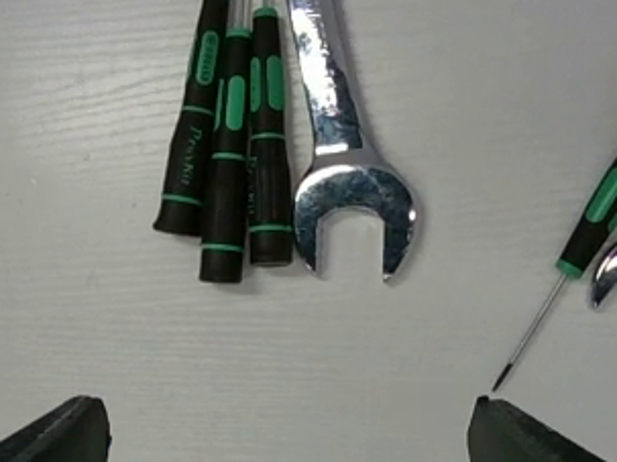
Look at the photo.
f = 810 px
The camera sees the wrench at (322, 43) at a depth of 0.308 meters.
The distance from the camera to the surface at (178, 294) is 0.316 meters.
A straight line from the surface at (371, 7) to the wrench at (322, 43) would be 0.023 meters long.
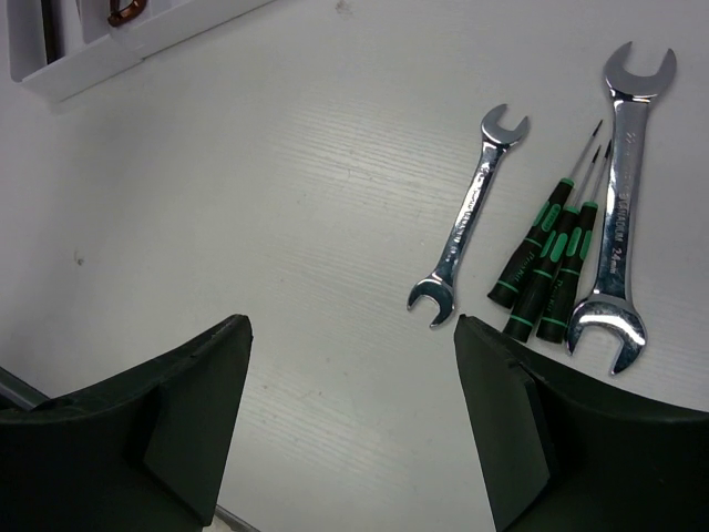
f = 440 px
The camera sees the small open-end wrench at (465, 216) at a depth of 0.318 meters.
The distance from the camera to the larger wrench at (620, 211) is 0.283 meters.
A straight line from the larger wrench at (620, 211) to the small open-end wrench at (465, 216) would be 0.099 meters long.
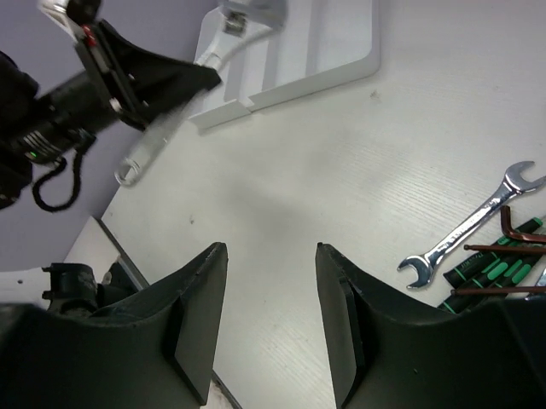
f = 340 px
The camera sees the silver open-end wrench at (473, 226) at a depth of 0.333 meters.
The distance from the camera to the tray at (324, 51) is 0.528 meters.
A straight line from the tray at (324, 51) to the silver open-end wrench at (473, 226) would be 0.347 meters long.
